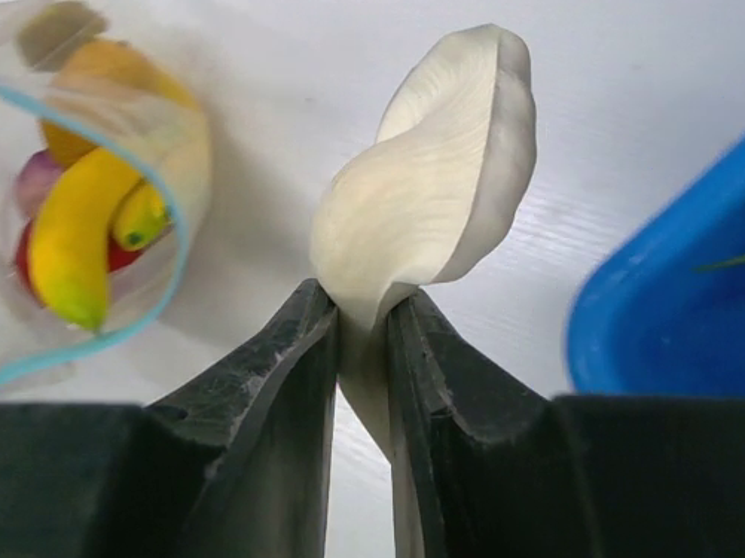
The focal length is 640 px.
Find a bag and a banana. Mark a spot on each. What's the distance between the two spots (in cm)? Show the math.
Bag: pixel (30, 98), depth ≈ 29.5 cm
Banana: pixel (101, 179), depth ≈ 33.4 cm
Gap across the image ≈ 3.9 cm
Depth gap = 33.4 - 29.5 = 3.9 cm
Straight-line distance = sqrt(gap across the image^2 + depth gap^2) = sqrt(3.9^2 + 3.9^2) = 5.5 cm
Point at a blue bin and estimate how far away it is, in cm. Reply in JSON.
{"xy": [678, 332], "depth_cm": 33.5}
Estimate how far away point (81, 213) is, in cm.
31.8
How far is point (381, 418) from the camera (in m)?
0.135
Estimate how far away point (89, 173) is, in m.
0.335
